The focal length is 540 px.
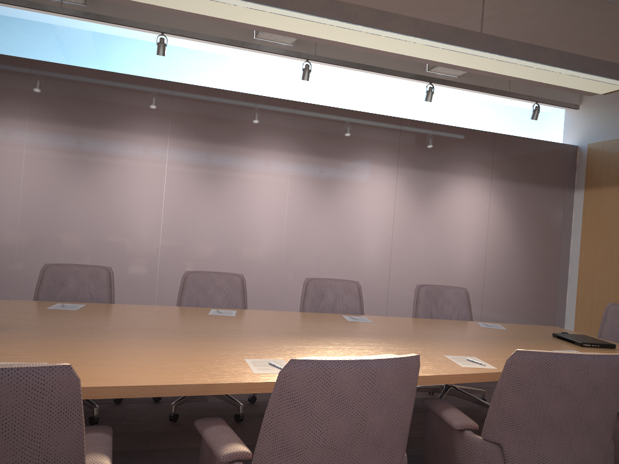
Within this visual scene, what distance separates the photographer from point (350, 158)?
7.27m

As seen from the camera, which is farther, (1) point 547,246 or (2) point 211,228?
(1) point 547,246

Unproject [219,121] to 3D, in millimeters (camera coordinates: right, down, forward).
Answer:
(-1133, -1390, 6718)

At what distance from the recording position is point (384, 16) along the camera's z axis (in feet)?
9.53

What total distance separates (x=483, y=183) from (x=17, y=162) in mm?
6153

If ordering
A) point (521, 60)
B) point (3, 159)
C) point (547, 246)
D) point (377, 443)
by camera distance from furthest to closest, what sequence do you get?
point (547, 246), point (3, 159), point (521, 60), point (377, 443)

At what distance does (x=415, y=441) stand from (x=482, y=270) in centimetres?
490

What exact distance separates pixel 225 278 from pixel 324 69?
435 cm

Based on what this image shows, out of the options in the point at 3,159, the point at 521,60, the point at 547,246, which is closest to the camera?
the point at 521,60

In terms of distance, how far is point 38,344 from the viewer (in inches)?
88.1

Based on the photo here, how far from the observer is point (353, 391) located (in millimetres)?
1518

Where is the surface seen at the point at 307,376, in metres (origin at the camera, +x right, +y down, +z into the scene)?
(-0.01, 0.40, 1.48)

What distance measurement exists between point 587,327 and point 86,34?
801cm

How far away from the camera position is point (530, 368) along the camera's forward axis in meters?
1.87

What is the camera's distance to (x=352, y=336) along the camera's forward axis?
297cm

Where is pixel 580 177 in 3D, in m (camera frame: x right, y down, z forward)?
(4.23, -0.84, 8.36)

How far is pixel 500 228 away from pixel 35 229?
20.6 ft

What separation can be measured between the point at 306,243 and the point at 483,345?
4.25 meters

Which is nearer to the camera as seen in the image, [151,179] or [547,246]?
[151,179]

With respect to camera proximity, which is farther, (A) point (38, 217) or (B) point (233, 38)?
(B) point (233, 38)

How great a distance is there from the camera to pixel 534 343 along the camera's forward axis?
321cm

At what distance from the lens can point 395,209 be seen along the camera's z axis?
7489 mm

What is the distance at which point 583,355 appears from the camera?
1862mm
